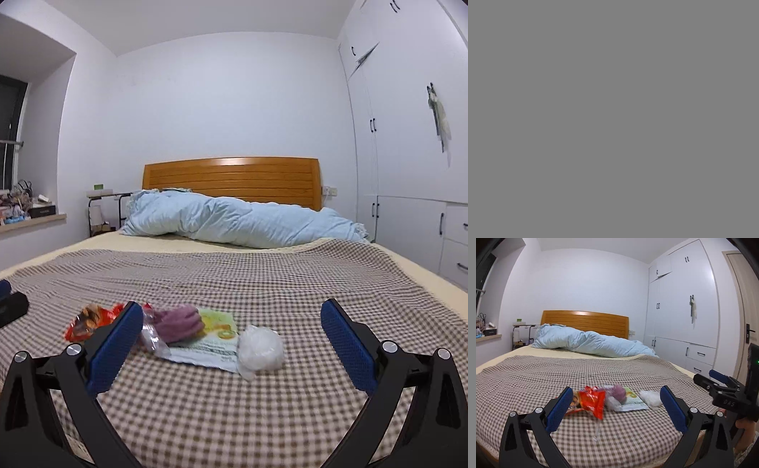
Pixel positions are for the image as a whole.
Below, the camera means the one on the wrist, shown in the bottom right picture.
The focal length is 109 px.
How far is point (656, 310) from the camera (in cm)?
197.2
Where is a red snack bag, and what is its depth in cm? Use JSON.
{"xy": [591, 400], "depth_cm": 26.8}
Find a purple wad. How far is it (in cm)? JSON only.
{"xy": [619, 392], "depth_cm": 34.6}
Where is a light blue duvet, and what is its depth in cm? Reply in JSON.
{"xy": [589, 344], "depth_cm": 102.5}
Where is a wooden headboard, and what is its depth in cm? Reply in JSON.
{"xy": [585, 321], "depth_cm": 194.8}
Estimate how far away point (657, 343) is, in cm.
196.3
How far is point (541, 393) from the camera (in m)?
0.307
